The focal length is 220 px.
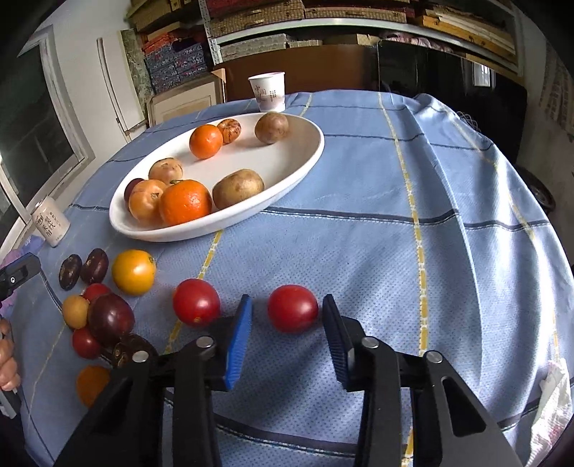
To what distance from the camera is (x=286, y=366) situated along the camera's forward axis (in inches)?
4.30

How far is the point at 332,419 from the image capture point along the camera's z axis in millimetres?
85

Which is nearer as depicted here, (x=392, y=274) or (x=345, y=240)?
(x=392, y=274)

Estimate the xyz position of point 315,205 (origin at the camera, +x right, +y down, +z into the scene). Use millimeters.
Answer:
(23, -34, 188)

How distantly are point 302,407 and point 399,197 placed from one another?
7.17 inches

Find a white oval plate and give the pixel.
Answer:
[308,158]

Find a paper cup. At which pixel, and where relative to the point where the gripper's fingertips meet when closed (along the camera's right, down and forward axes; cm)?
[268, 91], offset (-3.9, -33.3, 22.4)

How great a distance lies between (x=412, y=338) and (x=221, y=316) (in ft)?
0.39

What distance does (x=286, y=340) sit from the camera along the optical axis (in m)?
0.12

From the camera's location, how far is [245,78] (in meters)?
0.99

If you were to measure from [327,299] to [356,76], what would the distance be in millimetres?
1225

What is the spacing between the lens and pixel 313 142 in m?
0.21

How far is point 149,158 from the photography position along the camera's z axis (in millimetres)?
262

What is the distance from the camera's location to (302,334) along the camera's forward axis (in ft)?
0.39

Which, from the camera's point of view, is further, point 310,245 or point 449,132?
point 449,132

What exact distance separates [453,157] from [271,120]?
0.24m

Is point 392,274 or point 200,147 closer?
point 392,274

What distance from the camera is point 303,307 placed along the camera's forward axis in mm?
111

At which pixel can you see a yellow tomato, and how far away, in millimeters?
(133, 271), 133 millimeters

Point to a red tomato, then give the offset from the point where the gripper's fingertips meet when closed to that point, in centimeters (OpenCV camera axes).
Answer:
(292, 312), offset (0.1, -0.2, -1.9)

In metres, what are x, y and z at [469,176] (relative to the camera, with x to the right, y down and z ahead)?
(0.211, -0.080, 0.186)
